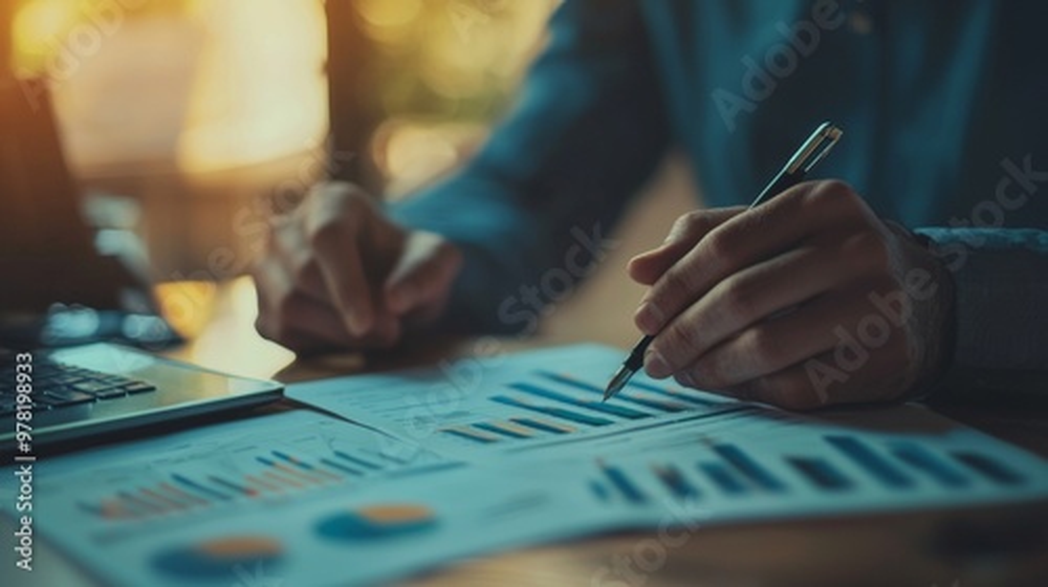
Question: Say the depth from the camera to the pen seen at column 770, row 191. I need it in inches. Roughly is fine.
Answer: 23

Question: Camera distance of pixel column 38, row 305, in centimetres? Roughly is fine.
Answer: 76

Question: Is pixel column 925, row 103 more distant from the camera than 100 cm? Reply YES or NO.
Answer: NO.

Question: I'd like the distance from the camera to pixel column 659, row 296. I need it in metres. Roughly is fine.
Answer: 0.57

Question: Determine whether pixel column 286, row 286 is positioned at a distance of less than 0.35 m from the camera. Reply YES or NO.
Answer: NO.

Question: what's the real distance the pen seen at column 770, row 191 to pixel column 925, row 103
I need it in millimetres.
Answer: 278

